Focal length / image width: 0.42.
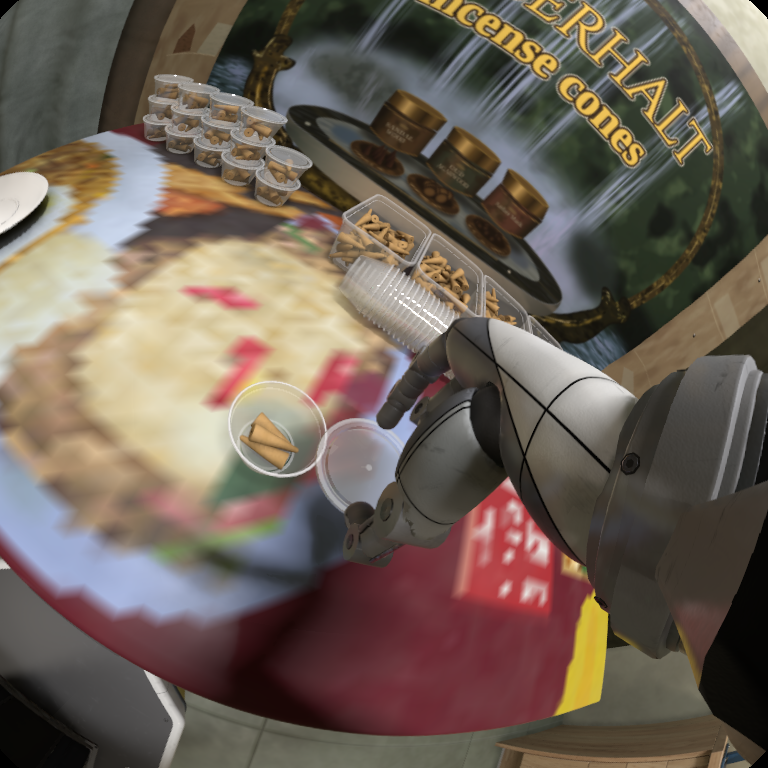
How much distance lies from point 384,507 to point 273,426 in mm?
127

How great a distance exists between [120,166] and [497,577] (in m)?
0.667

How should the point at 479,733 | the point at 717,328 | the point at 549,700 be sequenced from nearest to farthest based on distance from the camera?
the point at 549,700 < the point at 717,328 < the point at 479,733

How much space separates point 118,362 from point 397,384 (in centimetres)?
20.1

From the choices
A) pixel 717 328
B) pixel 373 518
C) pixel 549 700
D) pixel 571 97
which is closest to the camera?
pixel 373 518

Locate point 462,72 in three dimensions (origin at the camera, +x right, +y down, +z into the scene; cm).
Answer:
(10.6, -42.0, 27.5)

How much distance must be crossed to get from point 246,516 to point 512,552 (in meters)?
0.262

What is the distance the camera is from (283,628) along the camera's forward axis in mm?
150

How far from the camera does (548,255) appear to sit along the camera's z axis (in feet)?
1.407

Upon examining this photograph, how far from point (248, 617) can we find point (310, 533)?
0.073 m

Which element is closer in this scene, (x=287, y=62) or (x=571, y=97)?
(x=571, y=97)

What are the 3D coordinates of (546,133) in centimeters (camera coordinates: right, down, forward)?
(22.4, -34.5, 30.4)

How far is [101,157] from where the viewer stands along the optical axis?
0.238 meters

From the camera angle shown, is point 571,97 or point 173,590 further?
point 571,97

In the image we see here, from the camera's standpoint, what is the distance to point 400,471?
0.327ft

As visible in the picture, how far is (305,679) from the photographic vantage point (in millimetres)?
135

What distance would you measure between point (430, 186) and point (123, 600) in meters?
0.557

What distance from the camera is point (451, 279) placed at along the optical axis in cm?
43.3

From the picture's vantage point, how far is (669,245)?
0.334 m

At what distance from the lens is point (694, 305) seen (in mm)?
372

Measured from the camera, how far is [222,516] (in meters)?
0.170

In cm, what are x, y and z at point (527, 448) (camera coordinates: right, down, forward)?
(3.2, 1.4, 6.5)

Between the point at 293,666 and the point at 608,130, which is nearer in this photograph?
the point at 293,666
